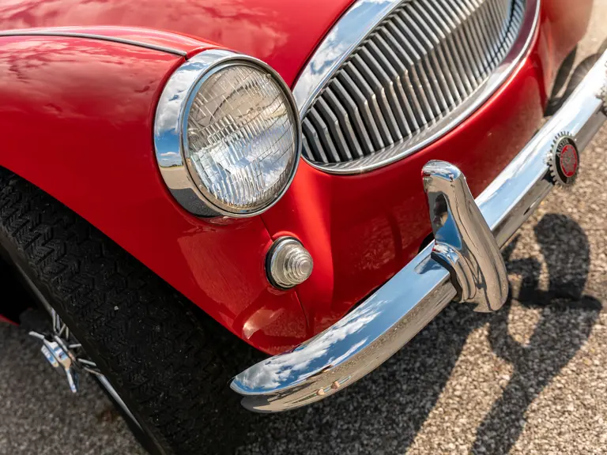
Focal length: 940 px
Prompt: How far into the scene is pixel <254, 45>, counting from the camera?
Response: In camera coordinates, pixel <254, 45> has a depth of 1.32m.

Prompt: How far into the scene is pixel <582, 307>, counting from the camera?
Response: In camera coordinates, pixel <582, 307> has a depth of 1.62m.

Prompt: How far into the scene is the headlight glass lens, counting from the camera?
Response: In camera coordinates, the headlight glass lens has a depth of 1.12m.

Prompt: How far into the scene is the chrome headlight bezel located at <179, 139>, counting from the camera?
Response: In camera coordinates, the chrome headlight bezel located at <179, 139> has a depth of 1.07m.

